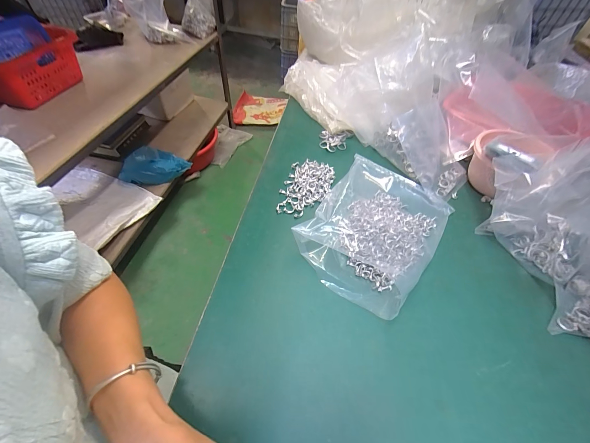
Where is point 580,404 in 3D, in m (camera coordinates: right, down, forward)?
(0.352, 0.226, 0.334)

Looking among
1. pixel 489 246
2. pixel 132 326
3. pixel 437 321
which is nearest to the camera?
pixel 132 326

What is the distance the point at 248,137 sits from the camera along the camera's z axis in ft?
5.861

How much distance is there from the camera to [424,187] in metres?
0.531

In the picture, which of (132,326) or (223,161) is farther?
(223,161)

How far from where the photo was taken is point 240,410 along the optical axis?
0.299 metres

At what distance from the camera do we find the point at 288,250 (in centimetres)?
43.2

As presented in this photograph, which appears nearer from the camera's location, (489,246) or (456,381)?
(456,381)

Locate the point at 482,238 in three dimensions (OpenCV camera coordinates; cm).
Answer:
(34.1, 3.0, 49.2)

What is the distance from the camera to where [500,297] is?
420mm

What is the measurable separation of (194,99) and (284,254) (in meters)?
1.608

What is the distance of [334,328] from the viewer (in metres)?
0.370

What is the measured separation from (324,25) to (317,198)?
0.607 m

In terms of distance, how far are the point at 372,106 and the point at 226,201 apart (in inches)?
36.56

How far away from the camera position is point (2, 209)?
0.593 ft

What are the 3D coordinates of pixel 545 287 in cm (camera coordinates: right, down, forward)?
(40.0, 10.5, 43.2)

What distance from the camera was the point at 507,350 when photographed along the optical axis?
371mm

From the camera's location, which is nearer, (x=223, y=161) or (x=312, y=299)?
(x=312, y=299)

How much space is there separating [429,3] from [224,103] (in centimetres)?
127.6

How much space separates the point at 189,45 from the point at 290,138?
3.333ft

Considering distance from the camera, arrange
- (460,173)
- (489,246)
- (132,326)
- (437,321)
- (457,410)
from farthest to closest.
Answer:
1. (460,173)
2. (489,246)
3. (437,321)
4. (457,410)
5. (132,326)

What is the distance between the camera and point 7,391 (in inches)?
5.64

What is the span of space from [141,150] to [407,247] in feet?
3.864
